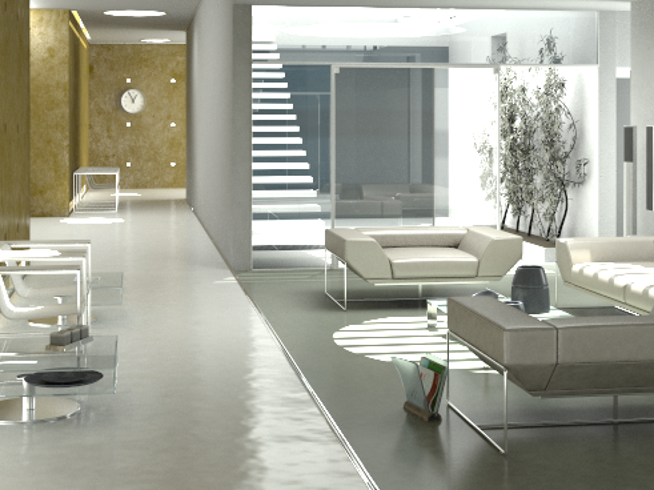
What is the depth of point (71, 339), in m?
6.312
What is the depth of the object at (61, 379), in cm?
600.5
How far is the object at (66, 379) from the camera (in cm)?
600.5
